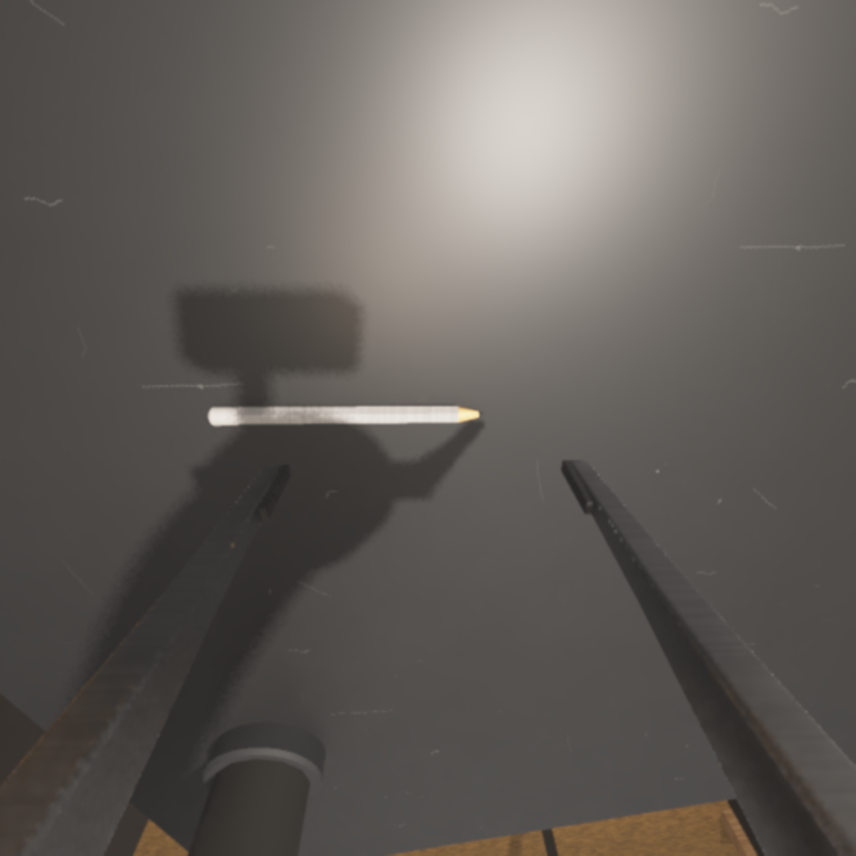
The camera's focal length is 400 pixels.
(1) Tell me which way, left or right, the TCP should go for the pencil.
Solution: Left
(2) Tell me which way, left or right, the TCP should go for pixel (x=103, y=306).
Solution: Left
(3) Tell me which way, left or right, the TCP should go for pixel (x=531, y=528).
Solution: Right
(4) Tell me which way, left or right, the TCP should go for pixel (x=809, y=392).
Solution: Right
